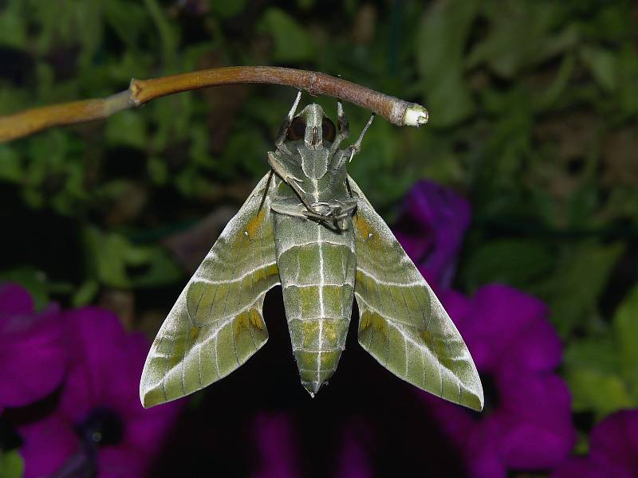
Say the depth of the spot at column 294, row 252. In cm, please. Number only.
19.2

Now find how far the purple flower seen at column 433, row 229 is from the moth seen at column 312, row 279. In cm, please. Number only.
6.9

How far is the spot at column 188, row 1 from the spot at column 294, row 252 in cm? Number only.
12.4

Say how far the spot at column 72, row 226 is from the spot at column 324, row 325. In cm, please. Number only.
11.4

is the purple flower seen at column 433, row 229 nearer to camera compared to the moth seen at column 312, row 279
no

